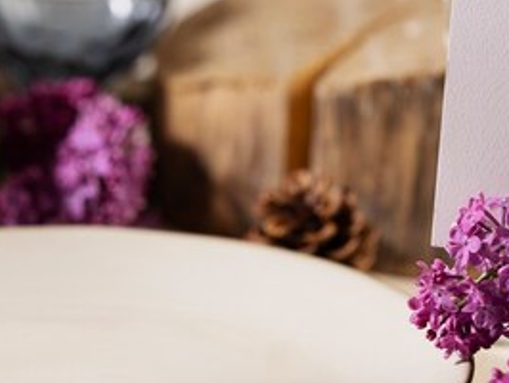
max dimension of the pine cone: 0.06 meters
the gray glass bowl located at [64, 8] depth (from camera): 1.31 meters
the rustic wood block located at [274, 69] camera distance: 1.23 meters
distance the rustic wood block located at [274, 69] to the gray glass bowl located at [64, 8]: 0.14 meters
